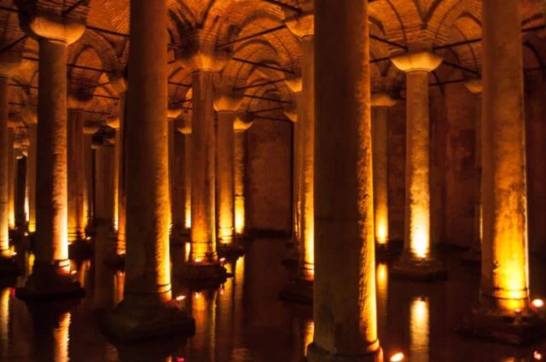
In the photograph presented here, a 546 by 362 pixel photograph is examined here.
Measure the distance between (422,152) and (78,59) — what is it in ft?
35.4

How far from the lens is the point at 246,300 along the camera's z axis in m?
9.70

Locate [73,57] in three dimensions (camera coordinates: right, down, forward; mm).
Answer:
(-6075, -3772, 15891)

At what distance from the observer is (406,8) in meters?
12.3

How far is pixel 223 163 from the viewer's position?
52.9ft

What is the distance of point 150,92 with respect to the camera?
708 cm

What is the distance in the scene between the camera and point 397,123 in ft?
66.6

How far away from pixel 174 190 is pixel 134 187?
708 inches

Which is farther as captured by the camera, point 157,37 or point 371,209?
point 157,37

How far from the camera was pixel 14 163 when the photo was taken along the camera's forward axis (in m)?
23.2

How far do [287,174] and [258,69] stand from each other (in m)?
6.28

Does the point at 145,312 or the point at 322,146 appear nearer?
the point at 322,146

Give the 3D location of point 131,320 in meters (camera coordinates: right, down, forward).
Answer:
(-1.88, 1.86, 6.94)

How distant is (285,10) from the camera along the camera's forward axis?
10.1m

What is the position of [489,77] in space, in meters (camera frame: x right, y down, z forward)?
(3.07, -1.47, 7.40)

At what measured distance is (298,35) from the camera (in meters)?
10.2

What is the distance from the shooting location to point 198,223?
12.0m

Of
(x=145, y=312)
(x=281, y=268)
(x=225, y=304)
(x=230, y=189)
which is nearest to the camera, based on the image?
(x=145, y=312)

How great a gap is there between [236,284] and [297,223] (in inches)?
200

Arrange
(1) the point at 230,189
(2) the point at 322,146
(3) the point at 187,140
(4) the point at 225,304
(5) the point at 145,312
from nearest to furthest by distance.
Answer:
1. (2) the point at 322,146
2. (5) the point at 145,312
3. (4) the point at 225,304
4. (1) the point at 230,189
5. (3) the point at 187,140

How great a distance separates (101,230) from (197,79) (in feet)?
53.4

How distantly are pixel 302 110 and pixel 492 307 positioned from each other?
214 inches

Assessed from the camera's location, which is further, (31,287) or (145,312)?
(31,287)
